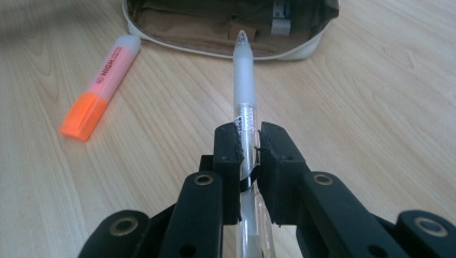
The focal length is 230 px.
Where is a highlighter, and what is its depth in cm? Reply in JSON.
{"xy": [89, 106], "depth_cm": 20.3}
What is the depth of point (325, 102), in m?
0.197
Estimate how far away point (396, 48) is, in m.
0.217
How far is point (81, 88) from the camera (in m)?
0.232
